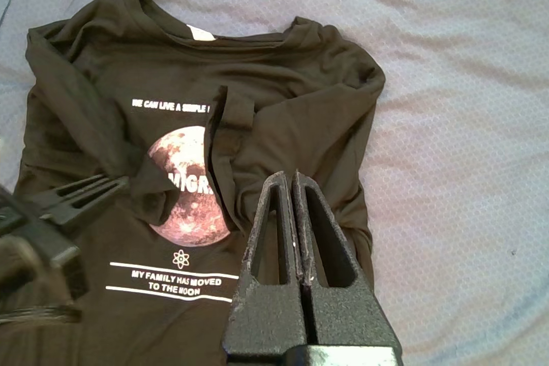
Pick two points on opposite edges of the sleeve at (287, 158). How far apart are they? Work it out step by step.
True span ~ 16.7 cm
Endpoints: (209, 153), (360, 163)
Apparent span = sqrt((360 - 209)**2 + (163 - 153)**2) = 151 px
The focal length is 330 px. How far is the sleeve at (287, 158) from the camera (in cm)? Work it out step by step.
Depth = focal length * true span / apparent span = 330 * 16.7 / 151 = 36.5 cm
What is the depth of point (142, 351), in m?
0.36
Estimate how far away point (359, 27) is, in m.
0.39
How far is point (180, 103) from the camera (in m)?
0.38
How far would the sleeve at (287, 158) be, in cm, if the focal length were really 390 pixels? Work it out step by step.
Depth = focal length * true span / apparent span = 390 * 16.7 / 151 = 43.1 cm
